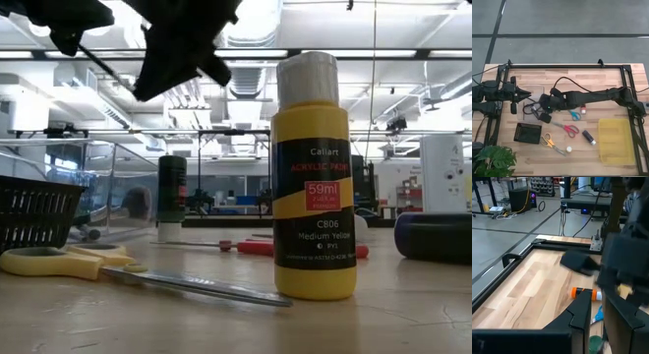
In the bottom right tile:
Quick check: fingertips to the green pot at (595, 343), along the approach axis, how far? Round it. Roughly 0.12 m.
